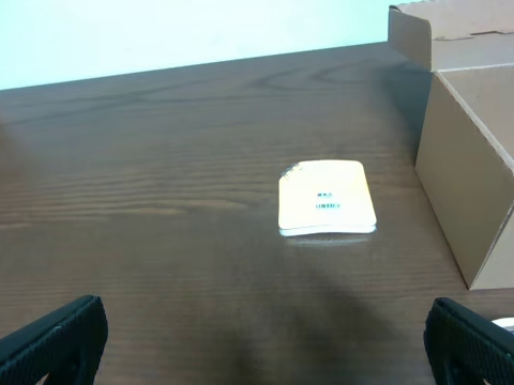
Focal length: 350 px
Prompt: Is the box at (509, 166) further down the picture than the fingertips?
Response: No.

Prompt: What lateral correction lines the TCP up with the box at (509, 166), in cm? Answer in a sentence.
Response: Relative to the jaws, the side-to-side position of the box at (509, 166) is 12.9 cm to the right.

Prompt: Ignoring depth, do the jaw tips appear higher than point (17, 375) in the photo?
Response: Yes.

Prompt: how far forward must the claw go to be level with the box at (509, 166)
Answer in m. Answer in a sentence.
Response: The fingertips would draw level with the box at (509, 166) after a forward move of 0.097 m.

